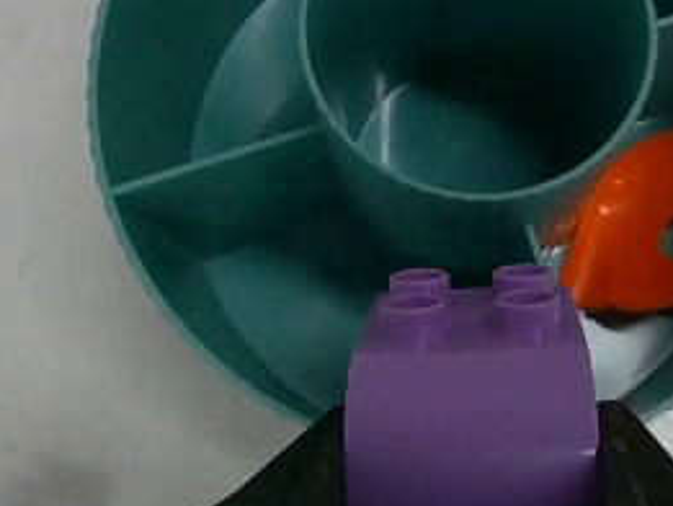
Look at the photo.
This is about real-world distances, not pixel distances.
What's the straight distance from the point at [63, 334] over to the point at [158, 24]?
Around 10.2 cm, point to point.

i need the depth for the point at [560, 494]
Somewhere near 12.4 cm.

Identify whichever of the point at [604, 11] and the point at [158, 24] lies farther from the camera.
The point at [158, 24], I'd say.

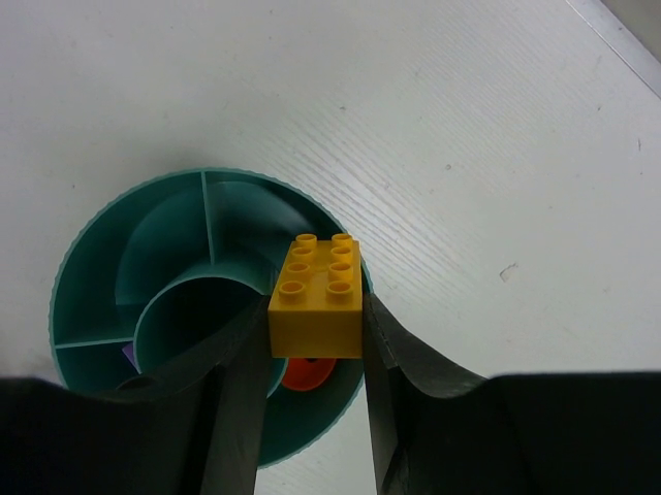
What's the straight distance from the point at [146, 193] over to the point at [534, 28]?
Around 28.7 cm, point to point.

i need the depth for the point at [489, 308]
Somewhere near 31.5 cm.

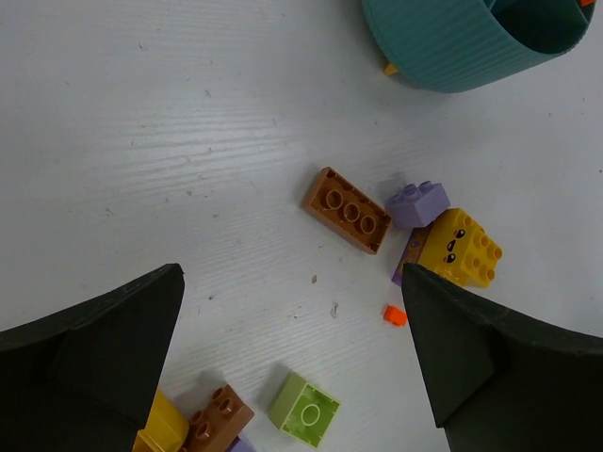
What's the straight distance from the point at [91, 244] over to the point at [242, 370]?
Around 11.3 cm, point to point.

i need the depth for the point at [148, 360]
Somewhere near 11.9 cm.

